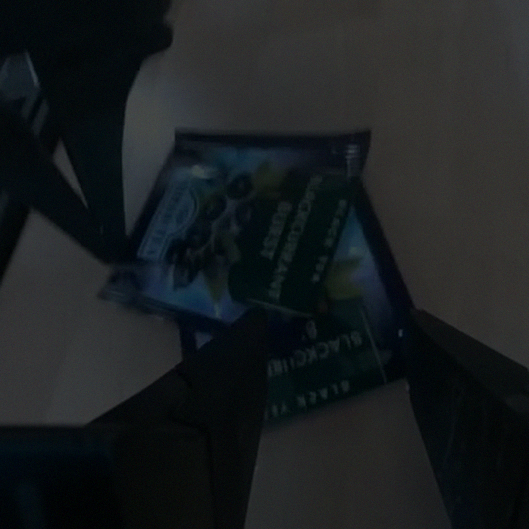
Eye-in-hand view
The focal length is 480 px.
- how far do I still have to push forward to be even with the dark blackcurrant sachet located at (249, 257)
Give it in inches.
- around 1.2 inches
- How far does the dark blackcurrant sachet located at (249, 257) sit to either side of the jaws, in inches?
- left: 0.9 inches
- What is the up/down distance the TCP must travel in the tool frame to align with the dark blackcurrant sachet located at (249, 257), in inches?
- up: 0.4 inches
